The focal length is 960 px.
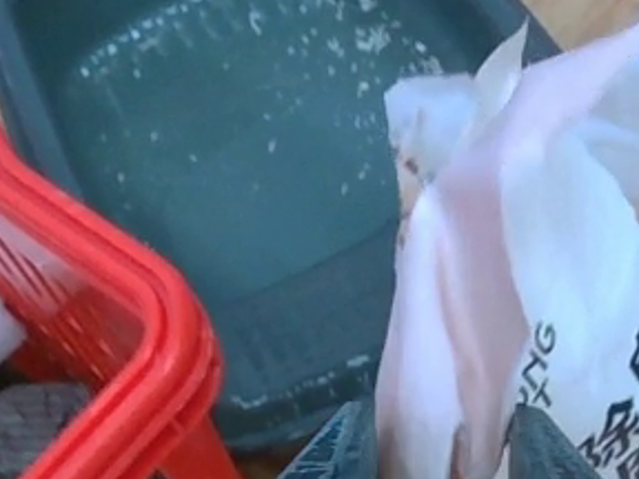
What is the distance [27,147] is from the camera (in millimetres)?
497

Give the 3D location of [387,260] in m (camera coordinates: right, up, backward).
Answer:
(0.031, -0.010, -0.430)

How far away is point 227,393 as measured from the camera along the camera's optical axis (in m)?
0.407

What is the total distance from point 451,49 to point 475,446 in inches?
18.05

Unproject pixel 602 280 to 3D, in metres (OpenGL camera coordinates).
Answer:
(0.047, -0.007, -0.153)

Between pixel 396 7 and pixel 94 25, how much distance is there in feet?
0.613

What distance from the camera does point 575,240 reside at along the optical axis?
0.151m

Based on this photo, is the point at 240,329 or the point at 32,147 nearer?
the point at 240,329

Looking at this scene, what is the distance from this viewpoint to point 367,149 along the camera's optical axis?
1.817 feet

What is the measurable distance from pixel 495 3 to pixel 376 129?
109mm

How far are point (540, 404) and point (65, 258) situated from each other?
15.1 centimetres

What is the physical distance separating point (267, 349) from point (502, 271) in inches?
11.09

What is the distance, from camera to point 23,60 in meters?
0.514

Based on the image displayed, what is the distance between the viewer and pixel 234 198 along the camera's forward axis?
55.8 centimetres

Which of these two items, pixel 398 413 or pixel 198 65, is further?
pixel 198 65

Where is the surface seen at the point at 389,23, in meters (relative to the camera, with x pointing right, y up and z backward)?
(0.045, 0.133, -0.603)

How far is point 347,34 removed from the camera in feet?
1.989

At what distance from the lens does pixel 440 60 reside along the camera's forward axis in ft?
1.887

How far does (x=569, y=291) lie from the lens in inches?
5.89

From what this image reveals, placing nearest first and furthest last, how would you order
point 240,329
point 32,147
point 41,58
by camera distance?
1. point 240,329
2. point 32,147
3. point 41,58

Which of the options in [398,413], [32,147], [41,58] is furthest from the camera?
[41,58]
